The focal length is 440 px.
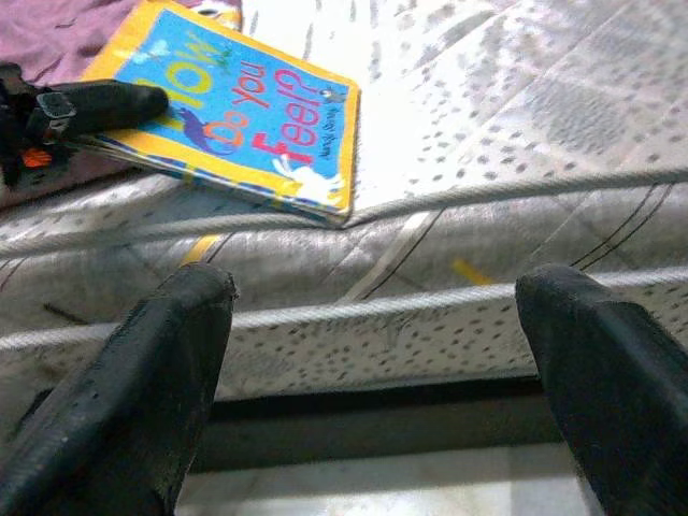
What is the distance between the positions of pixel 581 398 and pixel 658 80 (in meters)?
0.358

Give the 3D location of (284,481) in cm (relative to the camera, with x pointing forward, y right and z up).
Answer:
(56.0, -7.7, -29.0)

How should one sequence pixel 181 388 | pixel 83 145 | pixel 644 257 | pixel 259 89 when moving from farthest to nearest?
pixel 259 89 → pixel 644 257 → pixel 83 145 → pixel 181 388

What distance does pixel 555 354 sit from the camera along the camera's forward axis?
86mm

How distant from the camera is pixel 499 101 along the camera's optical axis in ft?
1.109

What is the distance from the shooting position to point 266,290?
0.961ft

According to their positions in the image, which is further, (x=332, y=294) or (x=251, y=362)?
(x=251, y=362)

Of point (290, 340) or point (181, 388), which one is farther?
point (290, 340)

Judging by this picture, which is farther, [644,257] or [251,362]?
[251,362]

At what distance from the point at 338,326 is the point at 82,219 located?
0.190 meters

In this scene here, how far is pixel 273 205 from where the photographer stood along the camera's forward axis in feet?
0.916

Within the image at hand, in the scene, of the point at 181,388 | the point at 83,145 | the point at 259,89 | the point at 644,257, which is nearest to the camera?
the point at 181,388

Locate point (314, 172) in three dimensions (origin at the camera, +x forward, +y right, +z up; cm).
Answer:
(28.9, -2.0, 5.4)

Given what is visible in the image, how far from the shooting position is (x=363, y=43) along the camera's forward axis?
432 millimetres

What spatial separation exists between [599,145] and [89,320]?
372mm

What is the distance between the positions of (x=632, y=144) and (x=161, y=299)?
32.0 centimetres

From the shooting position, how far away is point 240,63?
343 millimetres

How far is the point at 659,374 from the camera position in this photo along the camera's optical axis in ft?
0.195

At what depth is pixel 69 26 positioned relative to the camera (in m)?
0.488

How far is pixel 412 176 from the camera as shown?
0.296m

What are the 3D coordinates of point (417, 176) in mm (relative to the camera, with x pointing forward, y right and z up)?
(295, 49, 52)

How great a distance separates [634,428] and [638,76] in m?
0.369

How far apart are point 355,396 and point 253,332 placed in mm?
144
